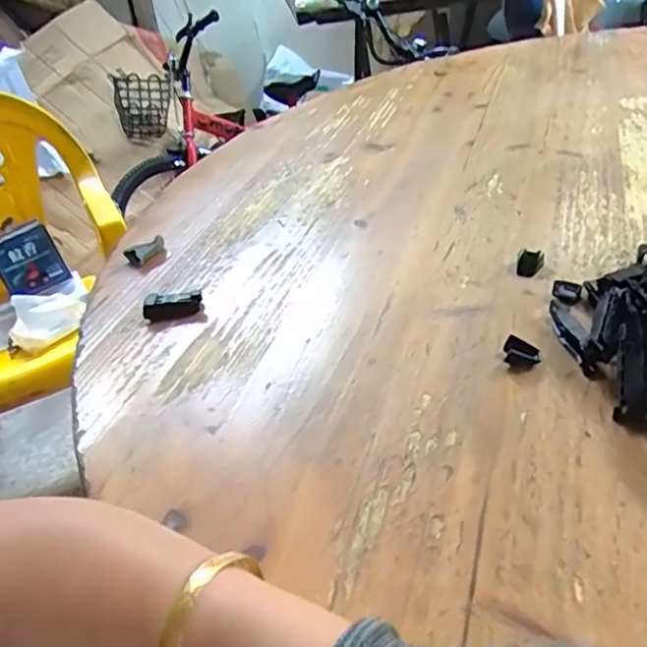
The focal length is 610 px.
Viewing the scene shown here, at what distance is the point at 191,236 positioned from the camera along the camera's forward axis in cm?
60.6

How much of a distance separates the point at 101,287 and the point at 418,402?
1.058 ft

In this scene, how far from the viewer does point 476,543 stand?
29.8 cm

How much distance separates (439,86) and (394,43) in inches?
42.52

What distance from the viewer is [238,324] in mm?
473

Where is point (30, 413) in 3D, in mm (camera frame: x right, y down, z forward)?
(-837, 258, 1758)

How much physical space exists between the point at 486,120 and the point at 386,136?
123 mm

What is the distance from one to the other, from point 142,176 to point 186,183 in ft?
5.033

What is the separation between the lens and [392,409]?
0.377m

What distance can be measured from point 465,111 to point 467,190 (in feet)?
0.831

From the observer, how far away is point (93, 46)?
252.0 centimetres

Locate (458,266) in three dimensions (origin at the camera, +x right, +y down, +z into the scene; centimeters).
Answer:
(10.9, -4.6, 49.7)

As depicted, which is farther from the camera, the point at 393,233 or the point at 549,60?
the point at 549,60

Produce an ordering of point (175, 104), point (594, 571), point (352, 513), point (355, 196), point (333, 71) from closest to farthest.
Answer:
point (594, 571) < point (352, 513) < point (355, 196) < point (175, 104) < point (333, 71)

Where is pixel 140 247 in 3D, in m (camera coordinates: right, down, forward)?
(-0.177, -0.073, 0.591)

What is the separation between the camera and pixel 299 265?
1.737 ft

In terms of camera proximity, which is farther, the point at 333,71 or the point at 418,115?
the point at 333,71

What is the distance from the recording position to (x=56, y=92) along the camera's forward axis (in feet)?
7.791

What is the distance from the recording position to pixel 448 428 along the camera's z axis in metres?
0.361

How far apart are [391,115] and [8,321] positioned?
42.25 inches

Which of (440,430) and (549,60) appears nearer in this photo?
(440,430)

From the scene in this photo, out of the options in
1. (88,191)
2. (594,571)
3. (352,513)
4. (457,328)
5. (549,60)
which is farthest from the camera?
(88,191)

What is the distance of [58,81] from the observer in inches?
95.39
